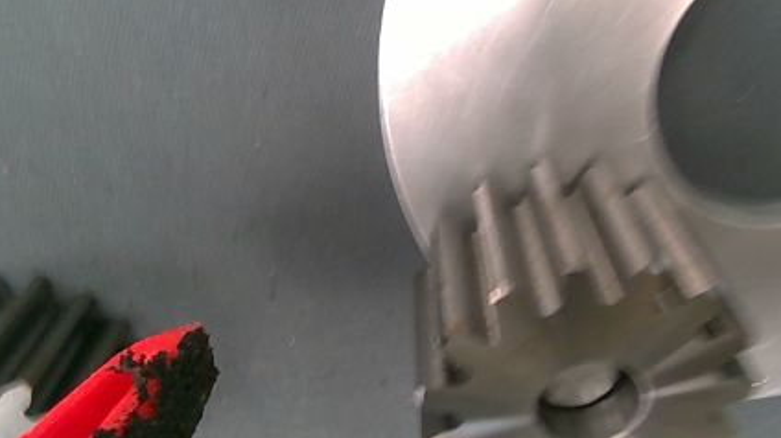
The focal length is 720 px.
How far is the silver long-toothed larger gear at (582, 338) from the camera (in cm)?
10.3
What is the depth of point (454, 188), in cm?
12.2
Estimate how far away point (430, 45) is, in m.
0.110
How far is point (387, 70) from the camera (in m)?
0.112
